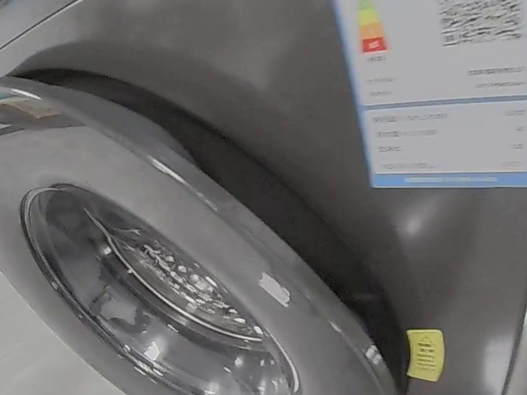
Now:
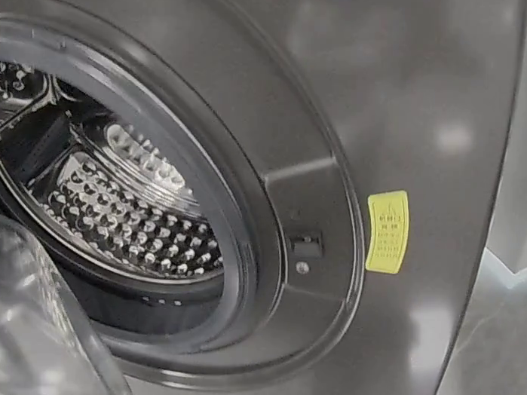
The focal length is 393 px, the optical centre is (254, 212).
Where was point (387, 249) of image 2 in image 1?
[425, 365]
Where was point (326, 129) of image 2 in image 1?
[370, 275]
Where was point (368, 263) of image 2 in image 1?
[410, 372]
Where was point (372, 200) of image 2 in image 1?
[411, 332]
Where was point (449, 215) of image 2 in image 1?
[477, 347]
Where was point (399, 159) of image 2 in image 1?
[433, 306]
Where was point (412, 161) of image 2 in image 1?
[443, 308]
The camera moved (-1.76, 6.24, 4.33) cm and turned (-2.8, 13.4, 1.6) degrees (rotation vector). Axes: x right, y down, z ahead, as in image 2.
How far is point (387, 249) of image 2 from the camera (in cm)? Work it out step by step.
Same point in image 1: (425, 365)
Lens distortion: too large to triangulate
Estimated depth ~ 20.8 cm
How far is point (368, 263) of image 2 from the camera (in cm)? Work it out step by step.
Same point in image 1: (410, 372)
Lens distortion: too large to triangulate
Estimated depth ~ 22.0 cm
